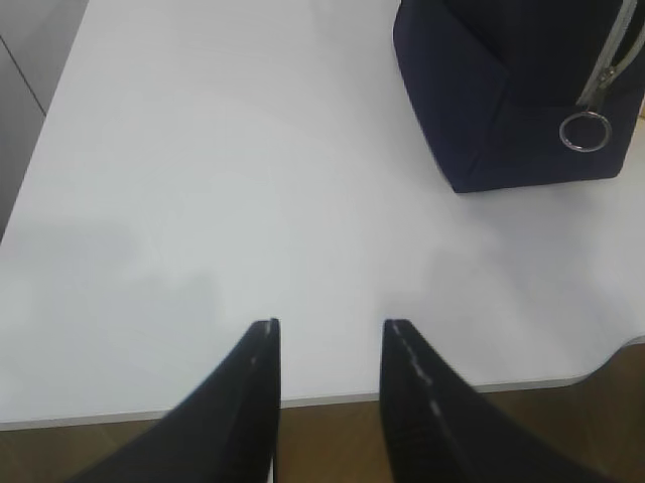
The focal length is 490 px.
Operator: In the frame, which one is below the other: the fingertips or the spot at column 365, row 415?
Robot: In the frame, the spot at column 365, row 415 is below the fingertips.
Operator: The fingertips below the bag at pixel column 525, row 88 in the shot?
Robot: Yes.
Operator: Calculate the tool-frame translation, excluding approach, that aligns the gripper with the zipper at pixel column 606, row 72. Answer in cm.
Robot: It's 17.4 centimeters to the right and 4.9 centimeters up.
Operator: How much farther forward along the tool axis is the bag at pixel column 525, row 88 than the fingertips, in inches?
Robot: Approx. 9.1 inches.
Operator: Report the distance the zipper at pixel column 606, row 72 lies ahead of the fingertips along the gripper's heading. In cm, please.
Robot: 22.7 centimeters along the approach axis.
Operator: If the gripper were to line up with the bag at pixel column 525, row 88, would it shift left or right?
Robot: Looks like right.
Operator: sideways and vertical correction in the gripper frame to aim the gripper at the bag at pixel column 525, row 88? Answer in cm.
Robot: To line the gripper up with the bag at pixel column 525, row 88 in its own frame, it should move 12.6 centimeters to the right and 4.0 centimeters up.
